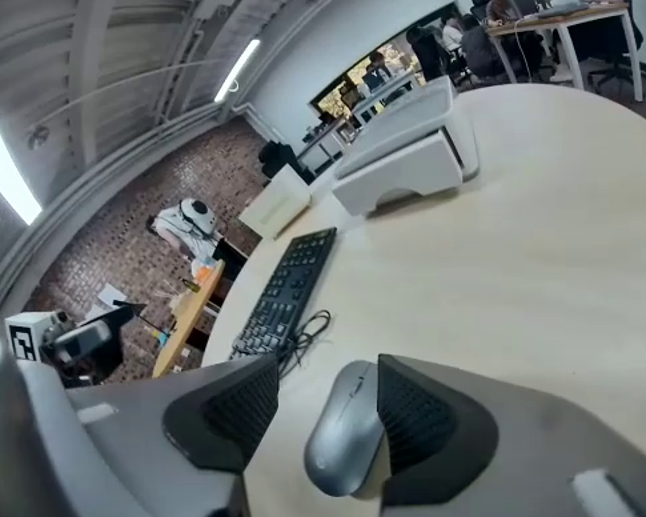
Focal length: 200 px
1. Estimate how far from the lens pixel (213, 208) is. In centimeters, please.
301.2
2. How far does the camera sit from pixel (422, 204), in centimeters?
23.8
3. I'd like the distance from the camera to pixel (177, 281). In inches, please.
92.4
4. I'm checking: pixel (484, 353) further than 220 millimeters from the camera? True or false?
false
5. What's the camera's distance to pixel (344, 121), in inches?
116.3
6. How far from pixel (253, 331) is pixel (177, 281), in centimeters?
274.4
